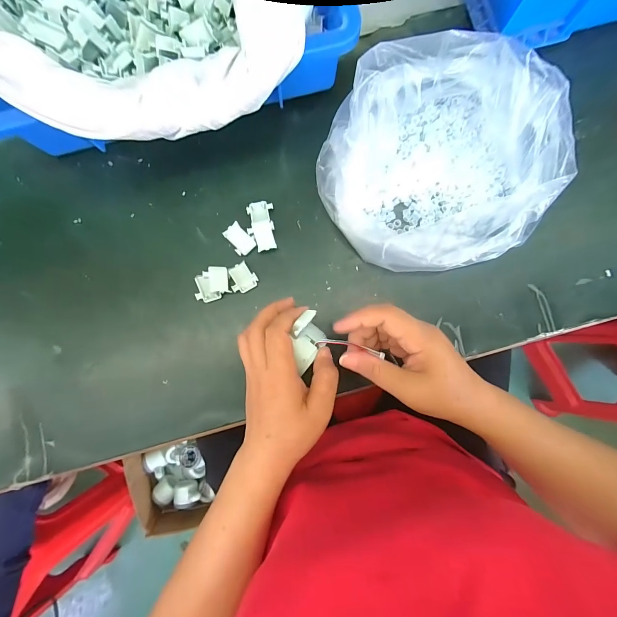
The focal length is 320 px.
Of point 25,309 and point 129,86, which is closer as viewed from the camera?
point 129,86

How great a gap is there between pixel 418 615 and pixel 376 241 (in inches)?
11.24

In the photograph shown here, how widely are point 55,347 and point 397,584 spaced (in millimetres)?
390

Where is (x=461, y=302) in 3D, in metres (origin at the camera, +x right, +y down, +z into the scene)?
(0.173, -0.007, 0.360)

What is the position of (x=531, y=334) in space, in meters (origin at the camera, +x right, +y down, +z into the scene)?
(0.250, 0.030, 0.358)

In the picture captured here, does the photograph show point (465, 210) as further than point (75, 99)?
Yes

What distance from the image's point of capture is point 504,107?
1.052 ft

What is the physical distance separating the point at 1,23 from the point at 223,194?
22.1 centimetres

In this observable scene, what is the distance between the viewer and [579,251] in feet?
1.224

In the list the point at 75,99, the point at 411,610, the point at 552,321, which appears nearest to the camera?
the point at 411,610

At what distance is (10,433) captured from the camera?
346 mm

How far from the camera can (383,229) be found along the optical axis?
1.152 ft

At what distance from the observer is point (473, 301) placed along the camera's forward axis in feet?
1.176

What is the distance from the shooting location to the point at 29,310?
36.8 cm

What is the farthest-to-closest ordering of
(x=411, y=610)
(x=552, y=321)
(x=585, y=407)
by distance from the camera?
(x=585, y=407), (x=552, y=321), (x=411, y=610)

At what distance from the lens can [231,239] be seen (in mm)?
355

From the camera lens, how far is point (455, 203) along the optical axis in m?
0.362

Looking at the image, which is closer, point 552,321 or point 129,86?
point 129,86

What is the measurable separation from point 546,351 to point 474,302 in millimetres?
799

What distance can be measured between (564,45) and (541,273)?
287 mm

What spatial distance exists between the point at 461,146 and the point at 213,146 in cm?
28.6

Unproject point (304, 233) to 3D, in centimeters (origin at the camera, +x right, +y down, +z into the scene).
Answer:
(-0.5, -8.6, 36.6)

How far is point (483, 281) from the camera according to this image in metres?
0.365
